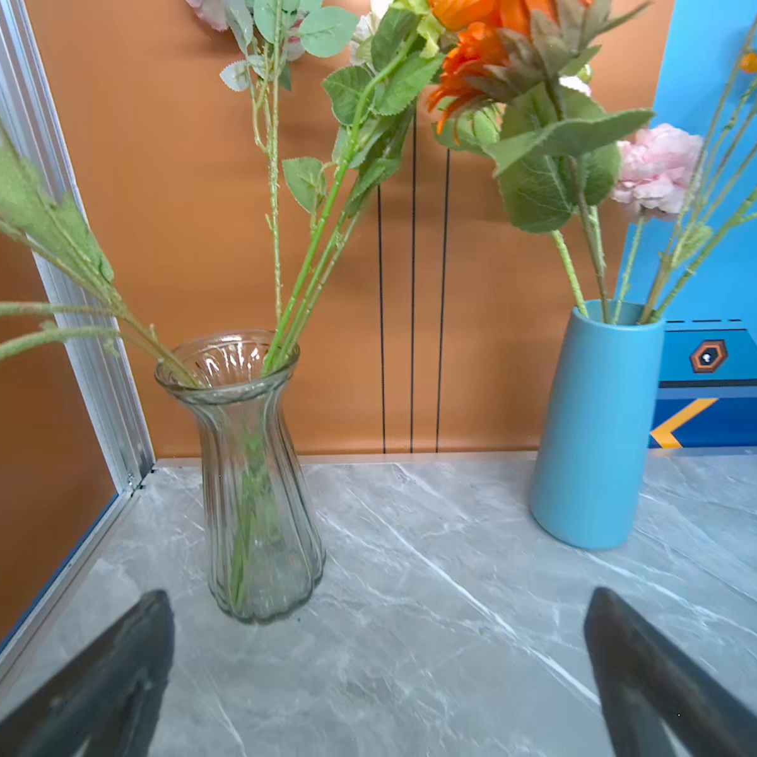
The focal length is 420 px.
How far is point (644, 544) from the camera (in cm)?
42.2
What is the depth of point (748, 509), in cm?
46.1
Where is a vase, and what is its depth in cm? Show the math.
Pixel: (263, 537)
Edge pixels: (219, 334), (290, 612)
Apparent size = sqrt((290 - 219)^2 + (612 - 334)^2) = 287 px
Real size ≈ 22.7 cm
Depth = focal length * real size / apparent size = 420 * 22.7 / 287 = 33.2 cm
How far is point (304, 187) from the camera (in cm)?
30.1
